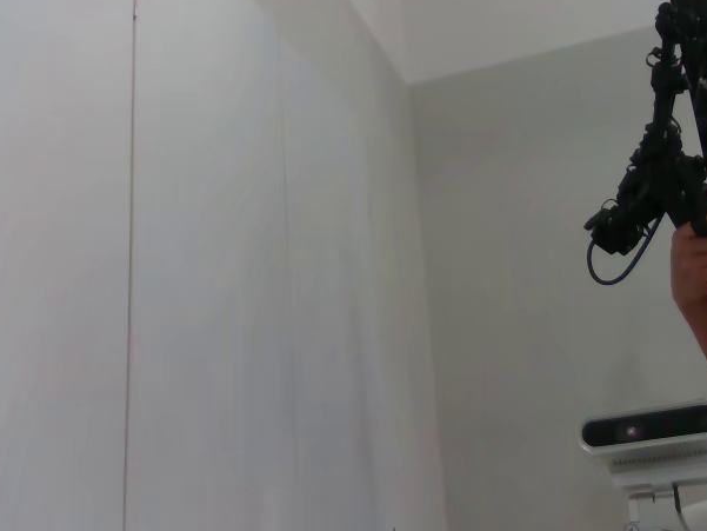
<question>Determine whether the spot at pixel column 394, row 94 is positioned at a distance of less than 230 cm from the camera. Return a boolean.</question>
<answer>true</answer>
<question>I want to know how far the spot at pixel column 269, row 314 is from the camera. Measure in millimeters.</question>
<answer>985 mm</answer>
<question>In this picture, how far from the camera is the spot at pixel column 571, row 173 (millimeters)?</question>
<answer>1763 mm</answer>
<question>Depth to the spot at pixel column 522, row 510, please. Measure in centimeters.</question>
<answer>161.7 cm</answer>
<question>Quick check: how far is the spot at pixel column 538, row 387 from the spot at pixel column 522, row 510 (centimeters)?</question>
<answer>27.4 cm</answer>
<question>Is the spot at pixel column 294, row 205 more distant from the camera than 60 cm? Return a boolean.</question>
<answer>true</answer>
